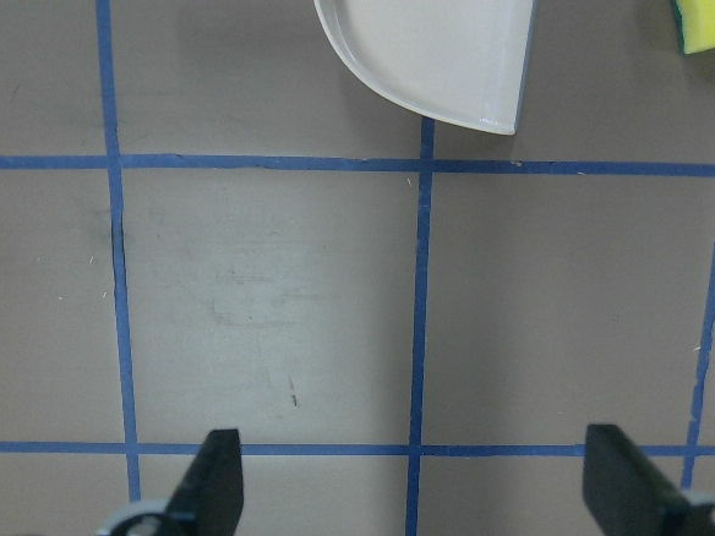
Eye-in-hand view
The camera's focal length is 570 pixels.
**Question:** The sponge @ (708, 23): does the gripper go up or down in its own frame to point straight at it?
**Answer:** In the end effector's frame, the vertical direction toward the sponge @ (708, 23) is up.

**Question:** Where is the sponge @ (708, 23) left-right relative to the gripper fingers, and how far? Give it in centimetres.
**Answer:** Measured left/right from the fingertips, the sponge @ (708, 23) sits 22.0 cm right.

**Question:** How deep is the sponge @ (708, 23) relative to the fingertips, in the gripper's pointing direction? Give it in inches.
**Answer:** The fingertips would draw level with the sponge @ (708, 23) after a forward move of 11.5 in.

